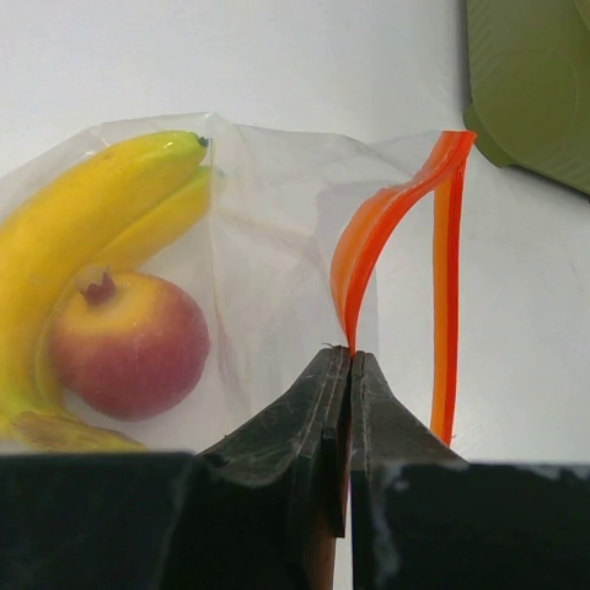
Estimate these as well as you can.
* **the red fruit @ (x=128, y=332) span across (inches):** 2.8
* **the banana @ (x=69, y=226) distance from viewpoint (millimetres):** 243
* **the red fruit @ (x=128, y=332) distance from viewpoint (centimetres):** 24.8
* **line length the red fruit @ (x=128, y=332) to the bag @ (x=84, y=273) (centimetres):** 3.5
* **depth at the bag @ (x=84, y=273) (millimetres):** 250
